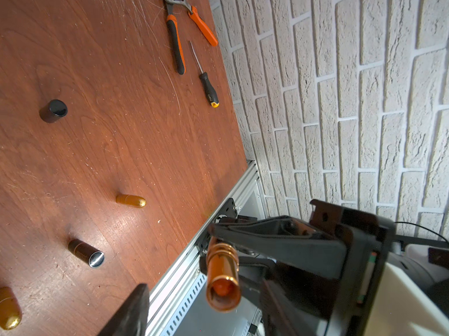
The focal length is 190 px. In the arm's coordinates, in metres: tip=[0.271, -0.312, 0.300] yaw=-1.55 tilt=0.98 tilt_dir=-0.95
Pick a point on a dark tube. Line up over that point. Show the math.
Dark tube: at (84, 252)
Where the gripper would land: (207, 287)
Error right in the image ≈ 0.026 m (measured parallel to the ground, though from here the point appears left of the landing spot)
Error up in the image ≈ -0.040 m (measured parallel to the ground, though from here the point appears above the landing spot)
Image right, in the arm's axes = (cos(yaw), sin(yaw)) = (cos(-1.55), sin(-1.55)) = (0.021, -1.000)
Image up, in the arm's axes = (-sin(yaw), cos(yaw)) = (1.000, 0.021)
Move = error right · image right + error up · image up = 0.026 · (0.021, -1.000) + (-0.040) · (1.000, 0.021) = (-0.039, -0.027) m
Target = tip + move = (0.271, -0.312) + (-0.039, -0.027) = (0.232, -0.339) m
Length of the move = √((-0.039)² + (-0.027)²) = 0.047 m
Lined up before moving (within 0.02 m)? 0.047 ≥ 0.02, so no
